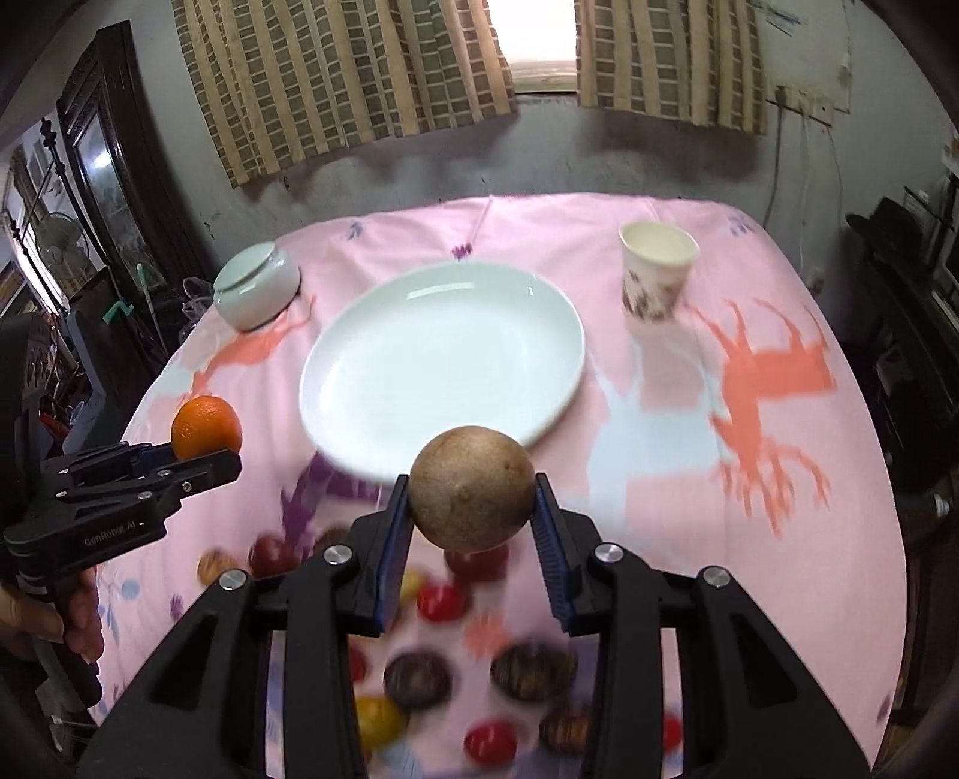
**Question:** Would someone be mistaken to describe the red tomato at (437,601) as bigger than the paper cup?
A. no B. yes
**Answer:** B

**Question:** If a printed copy of the photo were rotated by 180 degrees once, where would the paper cup be, right or left?
A. right B. left
**Answer:** B

**Question:** Suppose the brownish round fruit at (471,488) gets carried past the paper cup to its far side. Would it go left or right across the image?
A. right B. left
**Answer:** A

**Question:** In OpenGL-style texture coordinates with v = 0 at the bottom of the image, which has the smaller v, the paper cup or the red tomato at (437,601)?
A. the paper cup B. the red tomato
**Answer:** B

**Question:** If this image were a map with north pointing down, which of the paper cup or the brownish round fruit at (471,488) would lie further north?
A. the brownish round fruit B. the paper cup
**Answer:** A

**Question:** If you ran a tape measure from the lens to each object, which of the red tomato at (437,601) or the brownish round fruit at (471,488) would give the smaller reading?
A. the red tomato B. the brownish round fruit
**Answer:** B

